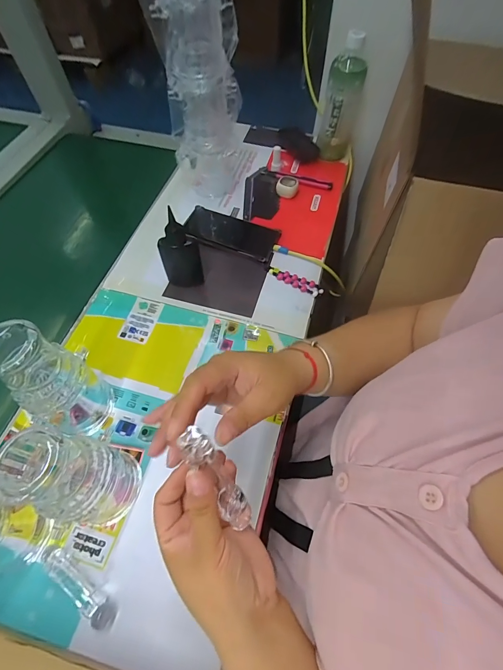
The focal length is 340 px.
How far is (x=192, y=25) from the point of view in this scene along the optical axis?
17.03 inches

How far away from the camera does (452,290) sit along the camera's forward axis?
43.7cm

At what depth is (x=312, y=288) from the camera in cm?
53.6

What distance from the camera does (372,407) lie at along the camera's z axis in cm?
28.1

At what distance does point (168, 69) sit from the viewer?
47.4 centimetres

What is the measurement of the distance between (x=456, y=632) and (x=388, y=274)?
36.7 centimetres

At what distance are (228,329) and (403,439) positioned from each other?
307 mm

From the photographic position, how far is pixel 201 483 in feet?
0.77

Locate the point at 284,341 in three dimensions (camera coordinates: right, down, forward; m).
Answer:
(0.049, 0.010, 0.493)

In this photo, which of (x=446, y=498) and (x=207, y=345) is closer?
(x=446, y=498)

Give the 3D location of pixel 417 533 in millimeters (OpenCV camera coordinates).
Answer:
(102, 122, 206)

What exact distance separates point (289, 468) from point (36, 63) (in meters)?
0.92

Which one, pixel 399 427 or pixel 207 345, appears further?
pixel 207 345

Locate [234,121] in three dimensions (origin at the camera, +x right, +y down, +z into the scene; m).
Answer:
(-0.029, -0.366, 0.576)

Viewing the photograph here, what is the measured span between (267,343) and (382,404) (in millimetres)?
237

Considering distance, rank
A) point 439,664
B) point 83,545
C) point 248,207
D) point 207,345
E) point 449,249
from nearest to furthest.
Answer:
point 439,664 < point 83,545 < point 449,249 < point 207,345 < point 248,207

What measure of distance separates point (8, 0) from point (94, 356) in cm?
67.4

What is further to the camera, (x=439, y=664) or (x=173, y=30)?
(x=173, y=30)

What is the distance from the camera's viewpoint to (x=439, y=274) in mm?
434

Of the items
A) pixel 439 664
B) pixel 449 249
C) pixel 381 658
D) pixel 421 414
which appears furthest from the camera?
pixel 449 249

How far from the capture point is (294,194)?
0.65 meters

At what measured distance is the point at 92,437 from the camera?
418 mm

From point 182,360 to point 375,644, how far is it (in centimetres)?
35.9
